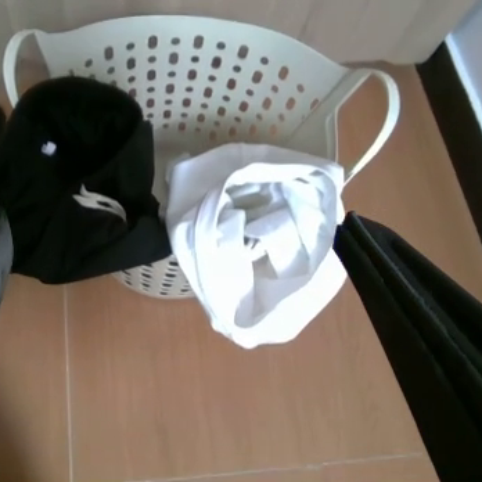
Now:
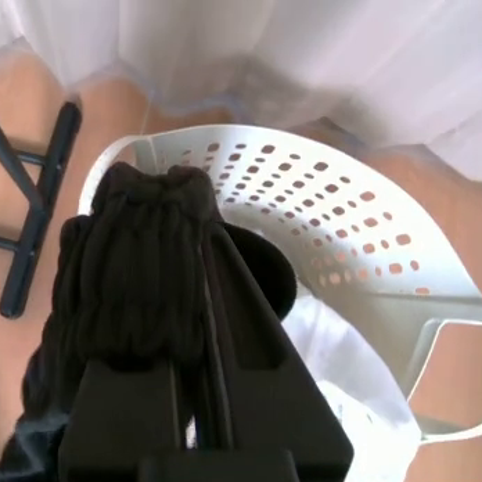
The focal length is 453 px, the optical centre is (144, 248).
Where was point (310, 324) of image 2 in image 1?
[237, 153]
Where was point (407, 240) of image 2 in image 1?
[286, 70]
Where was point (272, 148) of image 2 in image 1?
[155, 40]
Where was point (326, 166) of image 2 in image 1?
[202, 39]
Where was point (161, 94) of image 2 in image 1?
hidden
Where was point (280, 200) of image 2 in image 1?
[187, 103]
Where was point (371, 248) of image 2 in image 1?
[268, 101]
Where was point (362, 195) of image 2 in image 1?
[239, 54]
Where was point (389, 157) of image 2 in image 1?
hidden
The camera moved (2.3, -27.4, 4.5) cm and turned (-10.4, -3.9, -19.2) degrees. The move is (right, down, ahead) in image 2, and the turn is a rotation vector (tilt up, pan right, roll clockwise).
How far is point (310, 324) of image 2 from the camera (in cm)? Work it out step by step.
Same point in image 1: (237, 153)
Lens distortion: small
With the camera's turn undone = (237, 153) rotated by (10.4, 3.9, 19.2) degrees = (317, 106)
Shift in y = 106 - 324 = -218 px
Pixels from centre = 106 - 248 = -142 px
Depth = (focal length * move down - pixels from centre * move ahead) / shift = (453 * (-27.4) - (-142) * 4.5) / (-218) = (-12412.2 - (-639)) / (-218) = -11773.2 / (-218) = 54.0 cm
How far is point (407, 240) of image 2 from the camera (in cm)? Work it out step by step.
Same point in image 1: (286, 70)
Lens distortion: small
With the camera's turn undone = (286, 70) rotated by (10.4, 3.9, 19.2) degrees = (406, 33)
Shift in y = 33 - 240 = -207 px
Pixels from centre = 33 - 248 = -215 px
Depth = (focal length * move down - pixels from centre * move ahead) / shift = (453 * (-27.4) - (-215) * 4.5) / (-207) = (-12412.2 - (-967.5)) / (-207) = -11444.7 / (-207) = 55.3 cm
